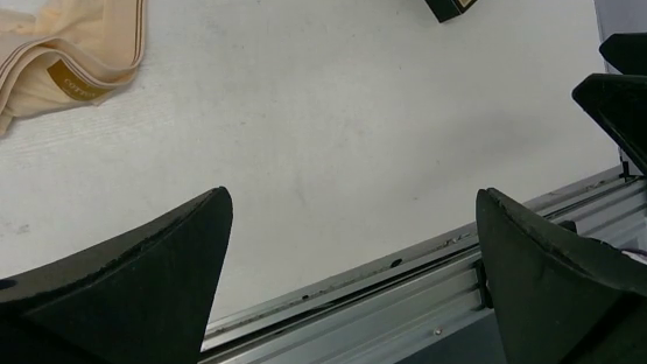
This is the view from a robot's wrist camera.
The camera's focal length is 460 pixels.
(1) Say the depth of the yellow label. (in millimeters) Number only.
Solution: 373
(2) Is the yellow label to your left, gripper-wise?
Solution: Yep.
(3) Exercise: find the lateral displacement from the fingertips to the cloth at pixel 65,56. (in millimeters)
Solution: left by 239
